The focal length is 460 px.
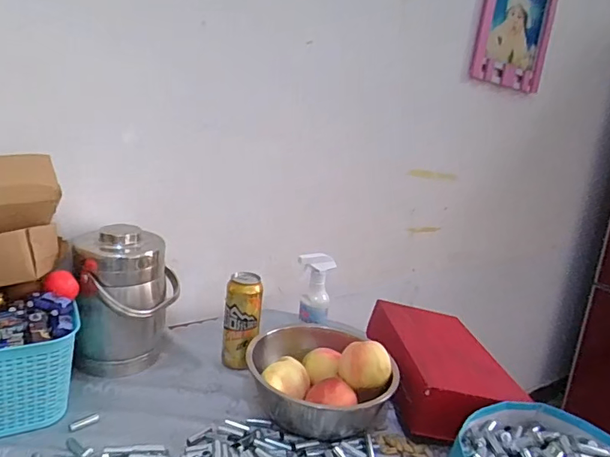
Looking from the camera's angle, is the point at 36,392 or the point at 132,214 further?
the point at 132,214

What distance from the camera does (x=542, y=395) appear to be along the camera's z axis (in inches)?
99.31

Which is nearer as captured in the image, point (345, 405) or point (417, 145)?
point (345, 405)

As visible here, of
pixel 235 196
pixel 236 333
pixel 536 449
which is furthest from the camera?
pixel 235 196

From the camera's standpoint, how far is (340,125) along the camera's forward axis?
48.95 inches

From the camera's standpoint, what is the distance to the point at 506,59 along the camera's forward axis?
1352 mm

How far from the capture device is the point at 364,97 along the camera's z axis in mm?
1258

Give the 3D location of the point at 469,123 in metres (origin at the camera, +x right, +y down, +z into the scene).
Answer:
(0.503, -0.324, 1.420)

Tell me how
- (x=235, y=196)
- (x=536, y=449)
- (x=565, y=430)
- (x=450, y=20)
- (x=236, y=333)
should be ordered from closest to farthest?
(x=536, y=449)
(x=565, y=430)
(x=236, y=333)
(x=235, y=196)
(x=450, y=20)

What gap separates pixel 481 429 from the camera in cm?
64.1

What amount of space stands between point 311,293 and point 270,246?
22.2 centimetres

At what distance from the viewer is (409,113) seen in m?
1.33

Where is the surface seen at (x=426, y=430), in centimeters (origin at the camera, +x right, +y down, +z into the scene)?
(17.6, 29.3, 69.1)

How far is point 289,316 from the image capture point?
1164 mm

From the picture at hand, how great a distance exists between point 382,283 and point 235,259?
20.06 inches

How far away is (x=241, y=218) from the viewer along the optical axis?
1.07 metres

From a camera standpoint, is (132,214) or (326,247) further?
(326,247)

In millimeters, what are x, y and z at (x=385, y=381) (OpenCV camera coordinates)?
(123, 232, 717)

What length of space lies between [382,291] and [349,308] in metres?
0.11

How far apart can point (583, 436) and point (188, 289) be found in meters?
0.72

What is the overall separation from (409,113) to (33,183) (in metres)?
1.00

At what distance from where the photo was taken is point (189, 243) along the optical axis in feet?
3.20

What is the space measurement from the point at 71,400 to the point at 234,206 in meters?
0.51
